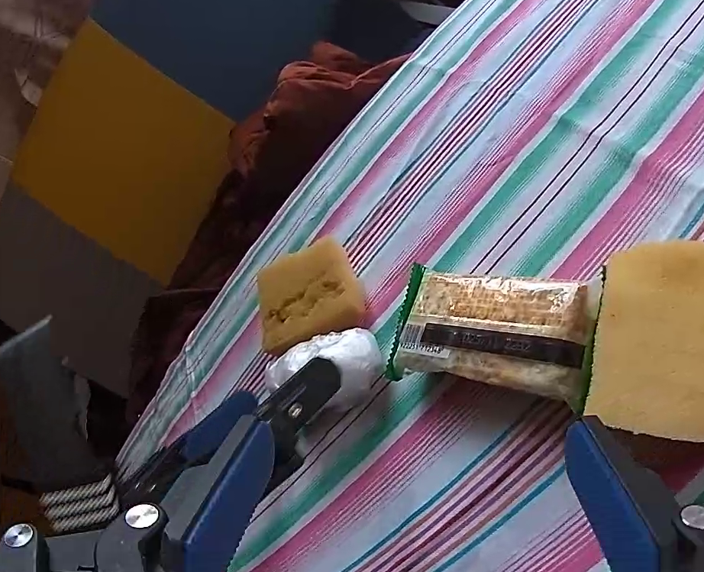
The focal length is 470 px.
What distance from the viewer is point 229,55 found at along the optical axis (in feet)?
2.540

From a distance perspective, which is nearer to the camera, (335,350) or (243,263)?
(335,350)

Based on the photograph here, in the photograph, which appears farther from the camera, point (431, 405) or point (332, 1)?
point (332, 1)

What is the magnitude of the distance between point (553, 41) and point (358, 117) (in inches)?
7.25

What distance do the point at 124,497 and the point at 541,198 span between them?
9.16 inches

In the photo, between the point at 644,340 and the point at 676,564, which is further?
the point at 644,340

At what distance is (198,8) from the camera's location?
725 mm

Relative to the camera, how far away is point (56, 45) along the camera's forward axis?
823 mm

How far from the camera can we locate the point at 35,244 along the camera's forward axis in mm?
887

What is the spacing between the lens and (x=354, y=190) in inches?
13.69

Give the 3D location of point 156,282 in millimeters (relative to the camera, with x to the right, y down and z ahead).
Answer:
(-433, -7, 972)

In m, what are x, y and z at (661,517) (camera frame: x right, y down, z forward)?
(0.054, 0.042, 0.063)

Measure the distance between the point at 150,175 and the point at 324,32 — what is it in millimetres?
431

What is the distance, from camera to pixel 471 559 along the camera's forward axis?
0.567 feet

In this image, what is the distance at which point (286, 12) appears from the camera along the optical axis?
0.753m

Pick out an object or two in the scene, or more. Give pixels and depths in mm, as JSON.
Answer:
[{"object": "snack packet", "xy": [494, 331], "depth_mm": 188}]

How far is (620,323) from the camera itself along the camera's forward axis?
13.5 centimetres

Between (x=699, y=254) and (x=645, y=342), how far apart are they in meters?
0.035
